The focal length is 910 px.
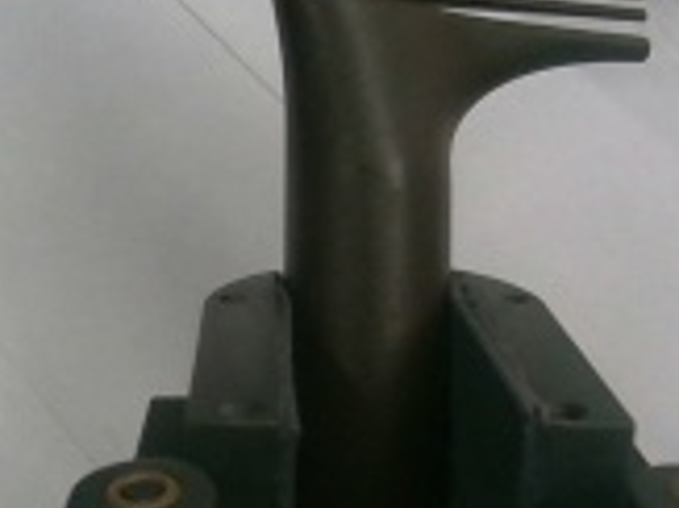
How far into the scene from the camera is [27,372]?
0.627 ft

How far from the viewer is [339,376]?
88 mm

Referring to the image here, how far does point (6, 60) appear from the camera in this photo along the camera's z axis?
0.227 metres

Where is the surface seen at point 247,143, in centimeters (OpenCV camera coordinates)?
(-2.3, -2.7, 22.5)

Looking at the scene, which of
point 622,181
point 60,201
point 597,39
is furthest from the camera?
point 622,181

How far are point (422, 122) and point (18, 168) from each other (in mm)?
151

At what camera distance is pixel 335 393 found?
0.089 m

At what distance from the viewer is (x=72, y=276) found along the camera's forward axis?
0.203 meters

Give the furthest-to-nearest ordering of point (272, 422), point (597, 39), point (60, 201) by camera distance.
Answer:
point (60, 201) → point (597, 39) → point (272, 422)

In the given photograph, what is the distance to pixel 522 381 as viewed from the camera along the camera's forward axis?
8.0cm

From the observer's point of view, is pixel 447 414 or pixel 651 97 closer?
pixel 447 414

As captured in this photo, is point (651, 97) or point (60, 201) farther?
point (651, 97)

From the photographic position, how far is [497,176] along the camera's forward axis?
9.07 inches

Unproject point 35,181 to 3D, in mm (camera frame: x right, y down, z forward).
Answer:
(-73, -17, 213)

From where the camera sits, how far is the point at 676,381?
8.31 inches

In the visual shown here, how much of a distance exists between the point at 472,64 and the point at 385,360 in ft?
0.099

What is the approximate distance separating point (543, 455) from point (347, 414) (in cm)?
2.2

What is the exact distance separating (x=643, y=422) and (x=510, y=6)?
0.455 ft

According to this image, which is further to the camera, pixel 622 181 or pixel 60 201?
pixel 622 181

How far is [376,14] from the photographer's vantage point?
0.288 ft

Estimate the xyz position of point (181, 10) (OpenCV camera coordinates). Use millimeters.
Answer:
(-42, -65, 242)

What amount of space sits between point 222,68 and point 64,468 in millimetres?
110

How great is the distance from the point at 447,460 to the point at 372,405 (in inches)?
0.42
